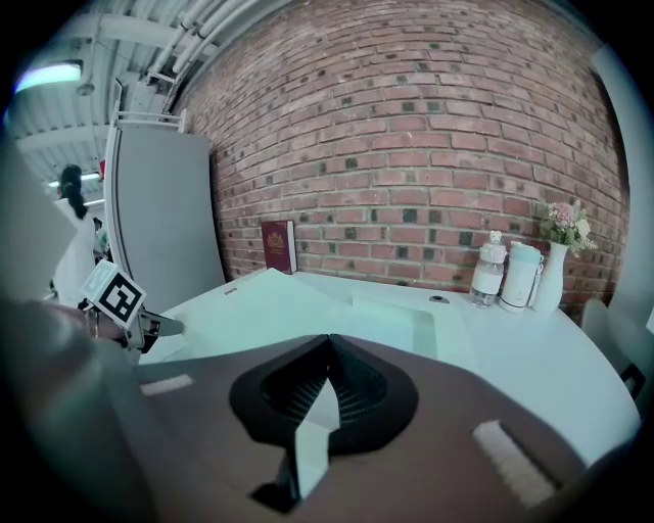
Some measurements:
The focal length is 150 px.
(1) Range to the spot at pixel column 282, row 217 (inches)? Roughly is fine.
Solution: 24
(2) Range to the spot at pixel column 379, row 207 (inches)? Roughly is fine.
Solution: 18
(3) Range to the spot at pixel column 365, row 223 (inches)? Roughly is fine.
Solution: 19
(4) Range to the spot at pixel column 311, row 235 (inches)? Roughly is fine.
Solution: 23
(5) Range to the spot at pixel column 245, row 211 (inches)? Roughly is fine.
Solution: 28
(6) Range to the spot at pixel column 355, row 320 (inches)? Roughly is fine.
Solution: 13
